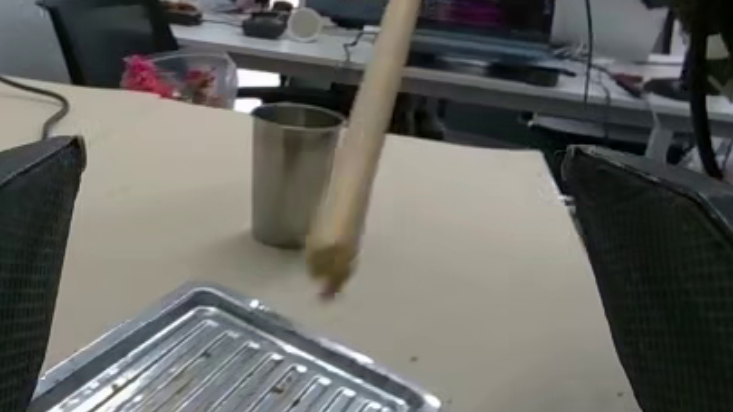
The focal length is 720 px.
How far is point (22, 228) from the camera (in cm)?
7.8
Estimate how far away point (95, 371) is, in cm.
31.8
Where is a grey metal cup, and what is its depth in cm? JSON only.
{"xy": [295, 136], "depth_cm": 44.7}
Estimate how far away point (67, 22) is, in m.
1.077
